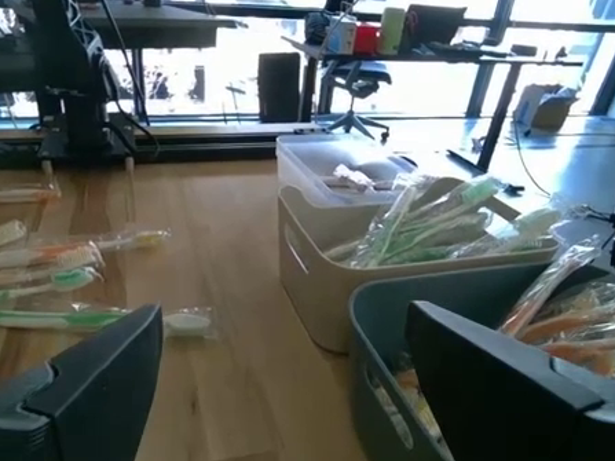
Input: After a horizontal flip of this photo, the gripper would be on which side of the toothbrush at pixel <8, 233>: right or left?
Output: Left.
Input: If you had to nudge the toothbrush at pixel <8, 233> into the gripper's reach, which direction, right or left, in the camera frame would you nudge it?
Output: Right.
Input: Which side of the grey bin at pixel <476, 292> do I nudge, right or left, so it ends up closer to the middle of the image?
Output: Right.
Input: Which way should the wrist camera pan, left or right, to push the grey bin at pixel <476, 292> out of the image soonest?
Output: Left.
